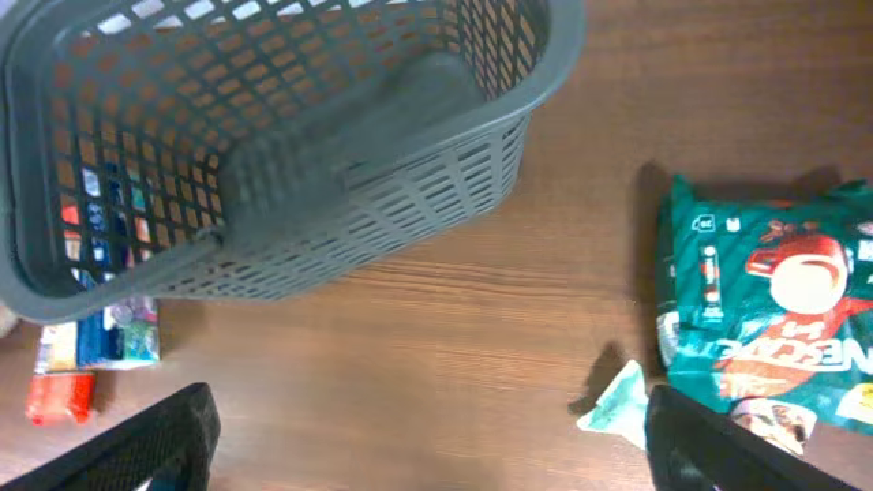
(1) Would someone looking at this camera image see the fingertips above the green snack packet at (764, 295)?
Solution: no
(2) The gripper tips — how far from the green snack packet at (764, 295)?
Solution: 16.0 in
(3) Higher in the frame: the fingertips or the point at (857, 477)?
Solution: the fingertips
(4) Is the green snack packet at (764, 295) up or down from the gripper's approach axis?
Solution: down
